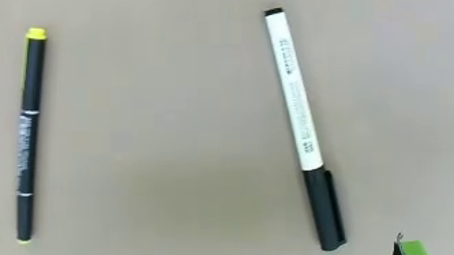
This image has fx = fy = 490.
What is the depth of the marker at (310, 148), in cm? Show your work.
Actual size ≈ 13.8 cm
Edge pixels: (274, 8), (336, 249)
Size in pixels = √((336 − 274)² + (249 − 8)²) = 249 px
Depth = focal length × actual size / size in pixels = 490 × 13.8 / 249 = 27.2 cm
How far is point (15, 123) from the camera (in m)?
0.282
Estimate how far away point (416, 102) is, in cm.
25.8
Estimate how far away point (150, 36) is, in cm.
26.5
